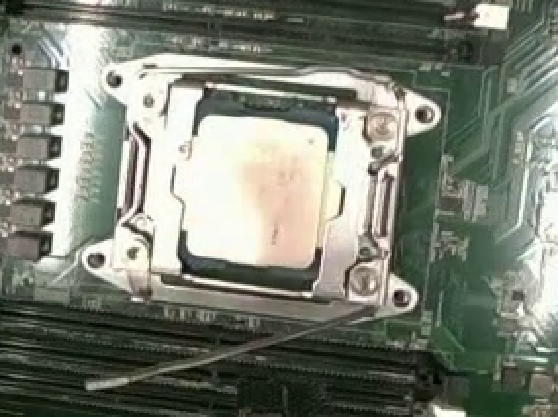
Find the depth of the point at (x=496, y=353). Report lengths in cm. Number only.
24.7
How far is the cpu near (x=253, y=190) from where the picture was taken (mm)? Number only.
232
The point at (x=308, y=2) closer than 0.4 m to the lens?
Yep
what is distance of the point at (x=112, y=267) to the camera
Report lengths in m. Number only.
0.240
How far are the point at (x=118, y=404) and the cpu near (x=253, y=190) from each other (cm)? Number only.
8.0
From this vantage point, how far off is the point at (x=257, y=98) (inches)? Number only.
9.2
